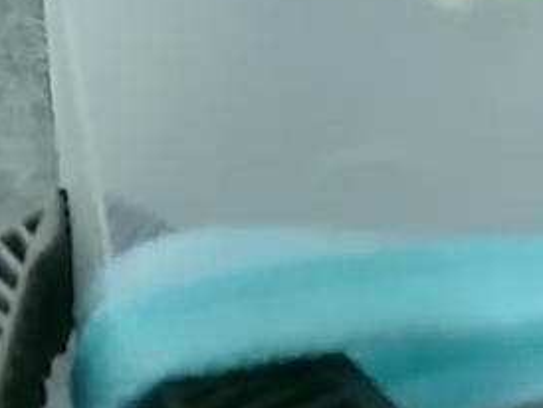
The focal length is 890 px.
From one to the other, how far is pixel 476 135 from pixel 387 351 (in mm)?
88

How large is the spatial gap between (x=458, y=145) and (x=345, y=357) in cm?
9.1

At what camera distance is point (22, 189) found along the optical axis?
20.8cm

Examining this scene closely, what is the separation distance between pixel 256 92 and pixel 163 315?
8.9 cm

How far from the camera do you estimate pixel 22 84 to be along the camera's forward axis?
0.217 meters

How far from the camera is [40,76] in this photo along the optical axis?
219 millimetres

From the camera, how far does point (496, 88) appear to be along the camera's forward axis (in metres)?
0.183

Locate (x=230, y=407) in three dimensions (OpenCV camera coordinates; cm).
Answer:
(-0.4, 2.0, 9.0)

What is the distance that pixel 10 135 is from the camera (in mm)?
213

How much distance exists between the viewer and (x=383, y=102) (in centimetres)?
17.9

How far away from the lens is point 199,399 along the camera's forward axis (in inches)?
3.56

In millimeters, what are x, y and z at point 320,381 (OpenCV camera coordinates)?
(5, 17, 92)

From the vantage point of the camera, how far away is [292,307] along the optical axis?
96mm

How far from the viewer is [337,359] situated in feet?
0.312

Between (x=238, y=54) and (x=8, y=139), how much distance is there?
69 mm

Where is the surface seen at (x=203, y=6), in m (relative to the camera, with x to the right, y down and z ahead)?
(-0.014, -0.040, 0.179)
